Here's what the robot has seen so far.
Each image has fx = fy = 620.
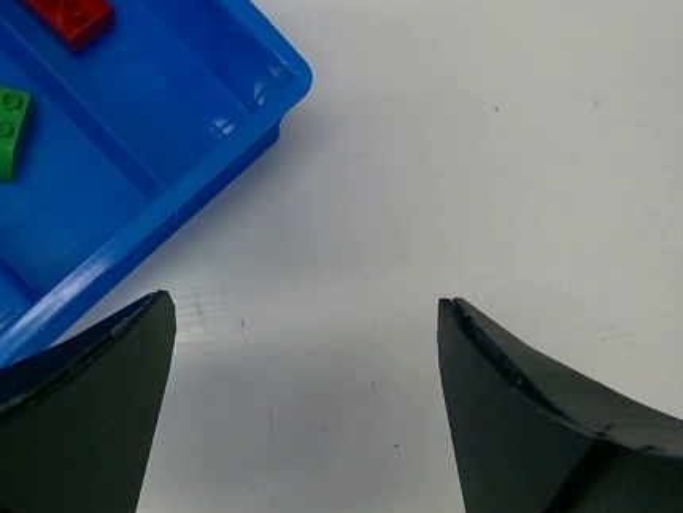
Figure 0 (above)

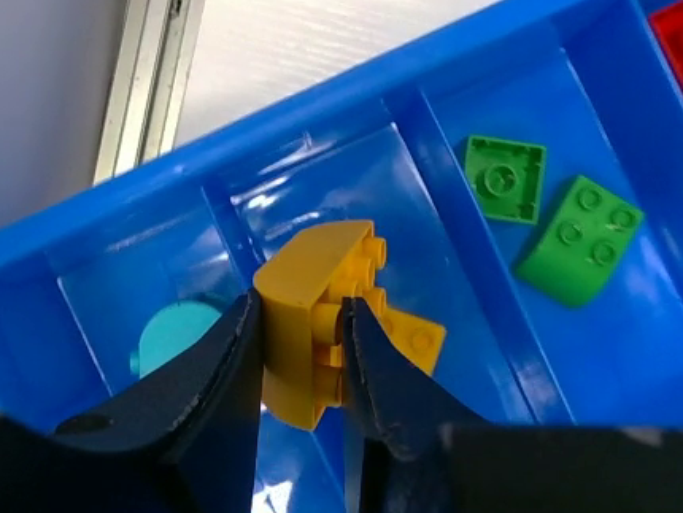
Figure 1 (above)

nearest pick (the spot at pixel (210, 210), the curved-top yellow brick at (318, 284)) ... The curved-top yellow brick at (318, 284)
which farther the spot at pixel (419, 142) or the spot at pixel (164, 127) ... The spot at pixel (164, 127)
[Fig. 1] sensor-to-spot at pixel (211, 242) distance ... 27 cm
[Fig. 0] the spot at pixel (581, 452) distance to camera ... 7 cm
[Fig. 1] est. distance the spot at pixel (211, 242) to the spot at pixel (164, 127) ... 7 cm
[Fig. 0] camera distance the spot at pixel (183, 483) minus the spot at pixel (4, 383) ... 25 cm
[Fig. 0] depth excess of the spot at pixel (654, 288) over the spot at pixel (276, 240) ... 6 cm
